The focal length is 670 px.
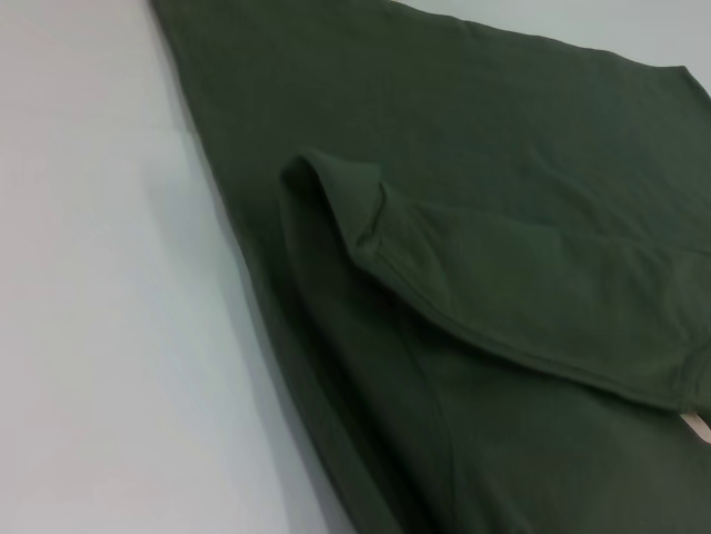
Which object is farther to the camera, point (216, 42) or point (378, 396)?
point (216, 42)

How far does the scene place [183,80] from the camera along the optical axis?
1.056ft

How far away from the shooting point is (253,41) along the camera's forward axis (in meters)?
0.366

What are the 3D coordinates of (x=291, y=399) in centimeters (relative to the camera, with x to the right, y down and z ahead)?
(-1.9, 4.3, 22.4)

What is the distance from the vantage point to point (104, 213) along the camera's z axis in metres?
0.248

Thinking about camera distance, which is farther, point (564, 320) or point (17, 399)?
point (564, 320)

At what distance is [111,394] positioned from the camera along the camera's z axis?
20.1 cm

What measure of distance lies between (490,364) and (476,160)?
0.487ft

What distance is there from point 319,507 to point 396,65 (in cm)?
29.2

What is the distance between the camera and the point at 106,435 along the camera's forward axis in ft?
0.632

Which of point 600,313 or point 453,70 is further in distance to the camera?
point 453,70

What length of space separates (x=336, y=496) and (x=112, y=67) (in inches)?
8.45

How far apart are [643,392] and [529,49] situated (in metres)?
0.313

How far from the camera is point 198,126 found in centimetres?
30.3

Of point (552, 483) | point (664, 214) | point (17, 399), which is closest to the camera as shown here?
point (17, 399)

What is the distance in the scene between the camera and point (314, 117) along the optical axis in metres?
0.342

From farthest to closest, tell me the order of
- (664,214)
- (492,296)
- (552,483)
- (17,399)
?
(664,214), (492,296), (552,483), (17,399)

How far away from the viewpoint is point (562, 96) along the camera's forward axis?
480 mm

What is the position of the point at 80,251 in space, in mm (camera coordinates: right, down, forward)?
(-91, -6, 232)

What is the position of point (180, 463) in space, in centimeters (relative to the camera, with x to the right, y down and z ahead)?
(-4.8, 5.5, 19.5)

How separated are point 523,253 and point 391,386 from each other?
4.70 inches

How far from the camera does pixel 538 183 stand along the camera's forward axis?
381mm

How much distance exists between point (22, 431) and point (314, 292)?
107mm
